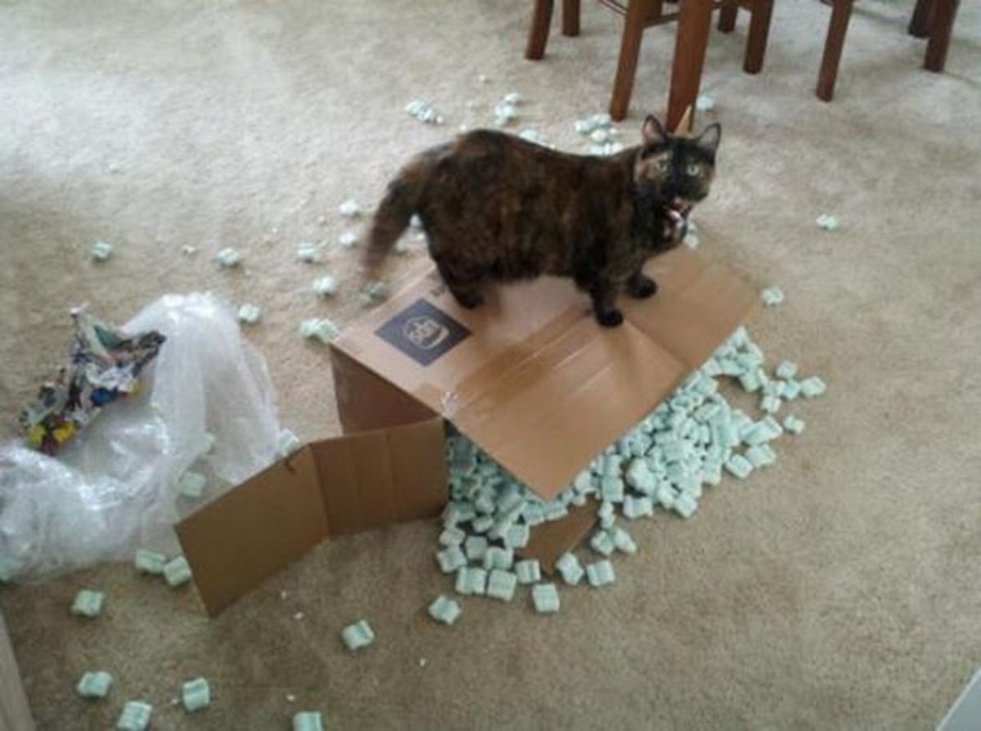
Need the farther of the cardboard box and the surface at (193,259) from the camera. the surface at (193,259)
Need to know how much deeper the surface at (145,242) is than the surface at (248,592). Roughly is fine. 0.5 m
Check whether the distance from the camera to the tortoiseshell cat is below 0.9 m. no
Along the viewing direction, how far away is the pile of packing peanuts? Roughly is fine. 1.8 m
